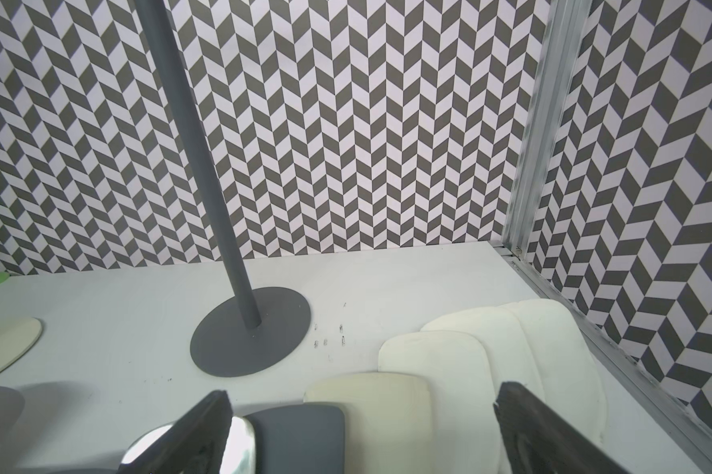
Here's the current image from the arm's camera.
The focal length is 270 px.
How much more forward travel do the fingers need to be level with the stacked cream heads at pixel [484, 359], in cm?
12.1 cm
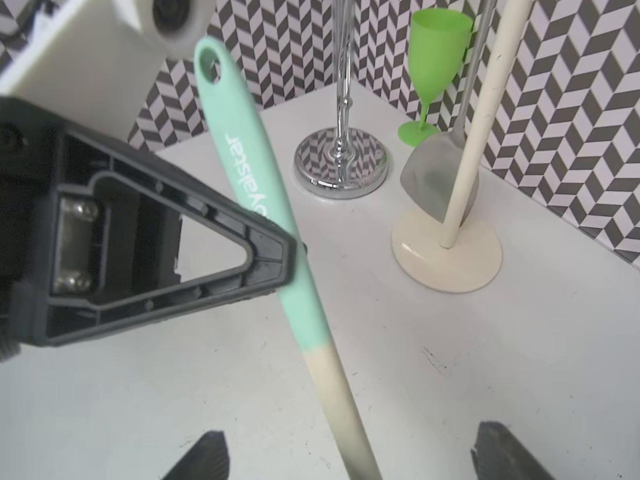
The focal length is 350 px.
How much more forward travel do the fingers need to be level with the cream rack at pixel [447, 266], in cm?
31.1 cm
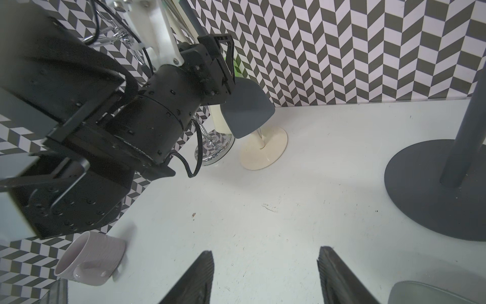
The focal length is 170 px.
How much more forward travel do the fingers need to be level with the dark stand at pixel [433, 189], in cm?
12.4 cm
